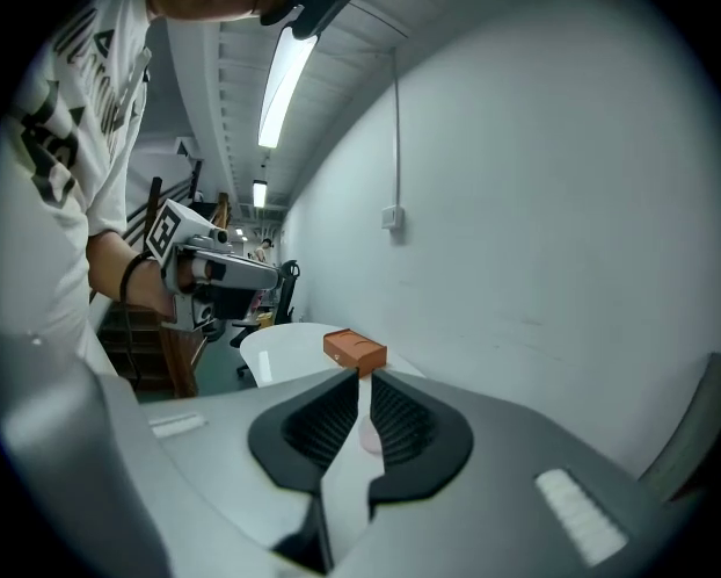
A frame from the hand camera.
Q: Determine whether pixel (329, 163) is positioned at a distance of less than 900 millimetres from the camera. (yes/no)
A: No
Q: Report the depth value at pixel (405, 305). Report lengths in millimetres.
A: Maybe 709 millimetres.
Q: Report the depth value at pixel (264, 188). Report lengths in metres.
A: It's about 2.310 metres away.
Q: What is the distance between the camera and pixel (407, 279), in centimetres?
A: Its depth is about 69.3 centimetres.
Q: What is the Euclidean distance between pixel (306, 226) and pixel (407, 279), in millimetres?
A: Estimated: 1731 millimetres.
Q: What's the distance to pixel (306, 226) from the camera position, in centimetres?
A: Somewhere near 201.9 centimetres.
